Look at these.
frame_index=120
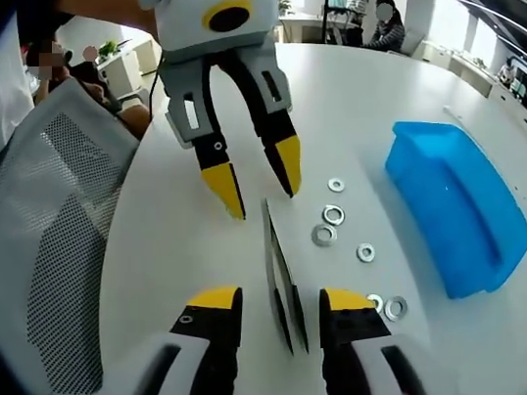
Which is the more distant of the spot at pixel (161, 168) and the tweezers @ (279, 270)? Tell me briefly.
The more distant is the spot at pixel (161, 168).
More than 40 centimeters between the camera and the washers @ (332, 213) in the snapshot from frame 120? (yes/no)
no
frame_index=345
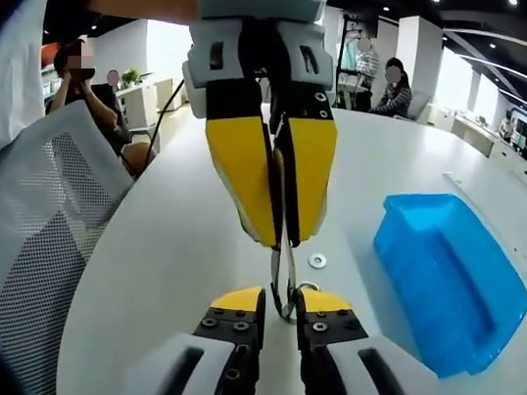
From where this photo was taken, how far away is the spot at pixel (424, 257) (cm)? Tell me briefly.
Its depth is about 10.8 centimeters.
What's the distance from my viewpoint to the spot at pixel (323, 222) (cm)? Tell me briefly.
Approximately 20.7 centimeters.
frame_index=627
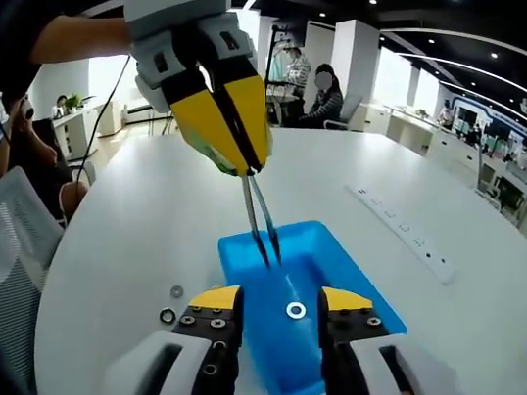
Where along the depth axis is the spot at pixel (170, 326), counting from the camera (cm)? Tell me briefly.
The spot at pixel (170, 326) sits about 16.3 centimeters away.
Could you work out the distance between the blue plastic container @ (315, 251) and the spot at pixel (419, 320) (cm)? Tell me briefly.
Estimated: 16.6 centimeters.
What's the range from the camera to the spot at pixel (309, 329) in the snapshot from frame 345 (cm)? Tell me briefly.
Its depth is about 6.7 centimeters.
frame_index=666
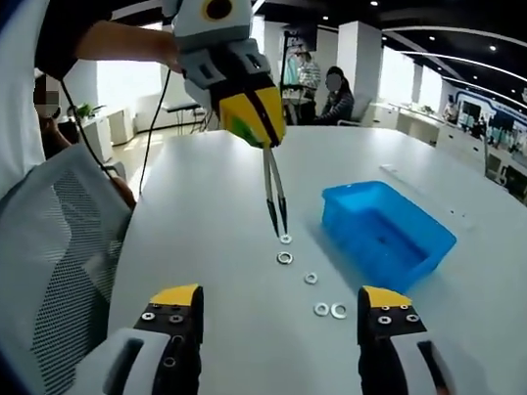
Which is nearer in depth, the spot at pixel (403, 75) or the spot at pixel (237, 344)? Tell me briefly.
It's the spot at pixel (237, 344).
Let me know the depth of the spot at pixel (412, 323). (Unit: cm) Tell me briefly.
I'd say 7.9 centimeters.
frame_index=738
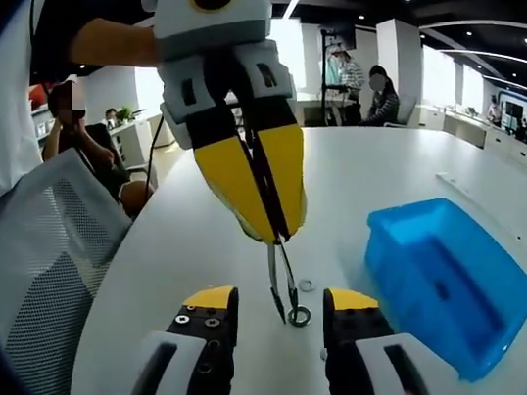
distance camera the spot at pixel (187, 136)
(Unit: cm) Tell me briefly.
Around 9.3 centimeters.
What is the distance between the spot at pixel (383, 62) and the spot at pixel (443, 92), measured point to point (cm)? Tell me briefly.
They're about 184.3 centimeters apart.
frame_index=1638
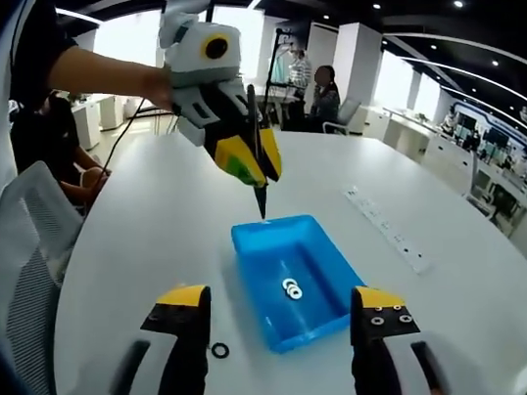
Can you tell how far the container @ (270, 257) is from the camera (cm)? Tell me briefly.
Roughly 29.3 centimeters.
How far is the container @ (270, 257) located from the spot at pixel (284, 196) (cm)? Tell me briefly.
Estimated: 17.0 centimeters.
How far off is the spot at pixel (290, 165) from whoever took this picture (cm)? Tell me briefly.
55.8 centimeters or so.
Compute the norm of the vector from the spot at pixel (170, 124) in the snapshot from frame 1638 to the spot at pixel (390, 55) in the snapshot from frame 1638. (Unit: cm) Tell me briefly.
Straight line: 520.5 centimeters.
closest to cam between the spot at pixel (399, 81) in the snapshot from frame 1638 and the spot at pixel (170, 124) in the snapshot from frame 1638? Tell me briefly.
Closer: the spot at pixel (170, 124) in the snapshot from frame 1638
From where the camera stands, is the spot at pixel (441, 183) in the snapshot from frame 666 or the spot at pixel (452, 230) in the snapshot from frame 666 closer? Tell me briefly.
The spot at pixel (452, 230) in the snapshot from frame 666 is closer to the camera.
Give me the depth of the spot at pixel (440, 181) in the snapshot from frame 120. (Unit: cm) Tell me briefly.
Its depth is about 11.3 centimeters.
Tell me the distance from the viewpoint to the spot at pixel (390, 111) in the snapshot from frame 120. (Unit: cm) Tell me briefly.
Roughly 25.8 centimeters.
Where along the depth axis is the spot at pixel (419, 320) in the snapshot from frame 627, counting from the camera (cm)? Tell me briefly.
Estimated at 15.9 centimeters.
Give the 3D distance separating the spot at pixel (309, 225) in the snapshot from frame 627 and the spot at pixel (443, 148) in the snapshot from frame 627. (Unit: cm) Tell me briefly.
Approximately 244.4 centimeters.
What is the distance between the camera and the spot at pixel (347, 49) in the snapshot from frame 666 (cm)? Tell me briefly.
Looks like 322.6 centimeters.
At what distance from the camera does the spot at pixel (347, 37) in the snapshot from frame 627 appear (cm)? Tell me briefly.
About 297.1 centimeters from the camera.
